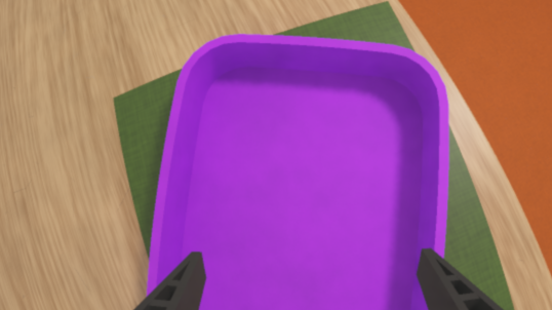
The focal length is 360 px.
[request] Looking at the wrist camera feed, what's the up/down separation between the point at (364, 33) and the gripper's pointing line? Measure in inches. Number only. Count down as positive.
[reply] -2.1
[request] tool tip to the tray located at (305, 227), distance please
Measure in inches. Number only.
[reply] 6.1
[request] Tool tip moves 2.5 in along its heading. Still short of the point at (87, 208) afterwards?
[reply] yes
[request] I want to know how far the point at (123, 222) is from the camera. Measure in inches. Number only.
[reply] 10.2
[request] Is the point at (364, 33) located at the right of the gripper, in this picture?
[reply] yes
